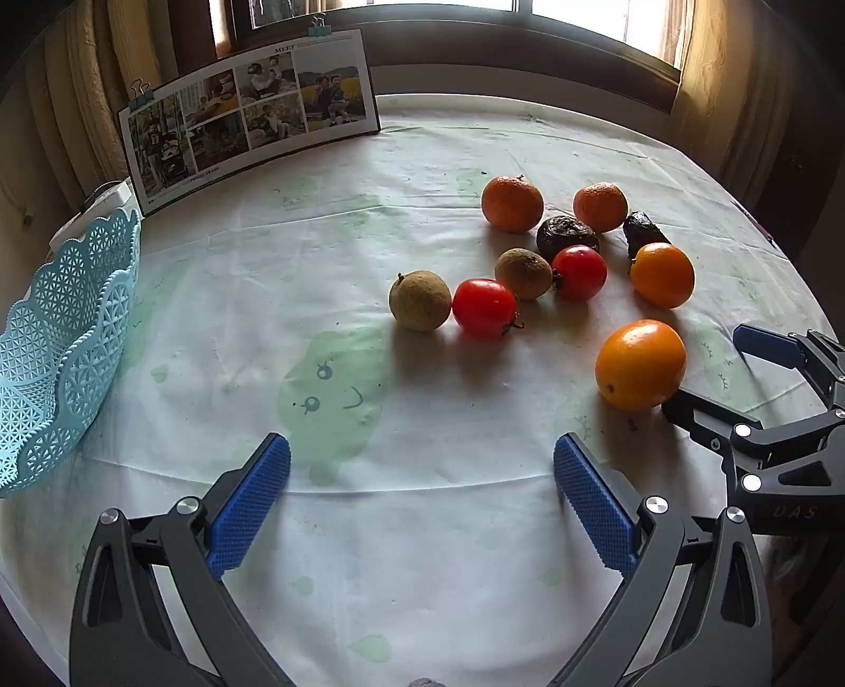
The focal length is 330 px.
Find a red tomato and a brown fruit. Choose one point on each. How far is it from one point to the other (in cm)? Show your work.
Red tomato: at (482, 304), depth ≈ 12.8 cm
Brown fruit: at (520, 270), depth ≈ 14.2 cm
Gap in the image plane ≈ 2.8 cm
Depth gap = 14.2 − 12.8 = 1.4 cm
Distance = √(gap in the image plane² + depth gap²) = √(2.8² + 1.4²) = 3.1 cm
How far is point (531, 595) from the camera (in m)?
0.081
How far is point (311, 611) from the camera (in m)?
0.077
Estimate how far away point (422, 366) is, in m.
0.133
